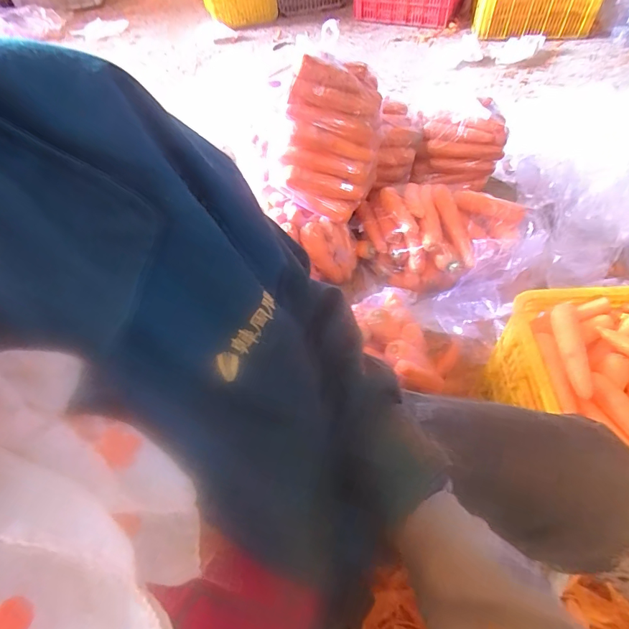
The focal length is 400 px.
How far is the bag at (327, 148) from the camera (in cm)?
94.7
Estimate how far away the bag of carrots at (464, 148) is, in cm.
113.1
